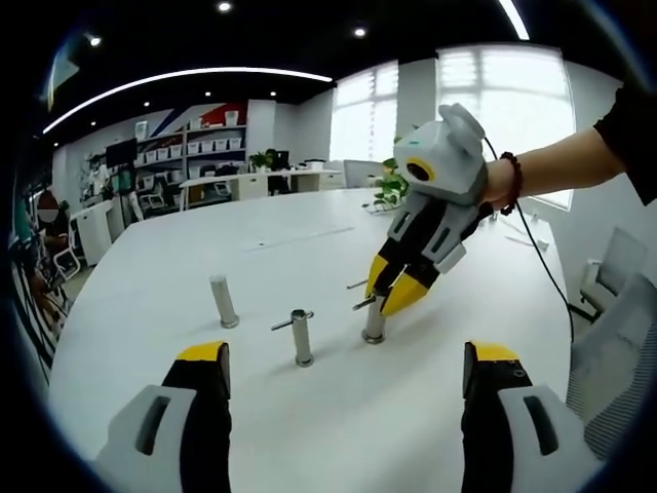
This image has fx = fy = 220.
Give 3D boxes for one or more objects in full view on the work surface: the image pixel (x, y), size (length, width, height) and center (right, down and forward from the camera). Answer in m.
silver metal cylinder: [304, 357]; [0.015, 0.009, 0.063]; [-0.024, 0.086, 0.180] m
silver metal cylinder: [374, 333]; [0.024, 0.008, 0.057]; [0.048, 0.079, 0.209] m

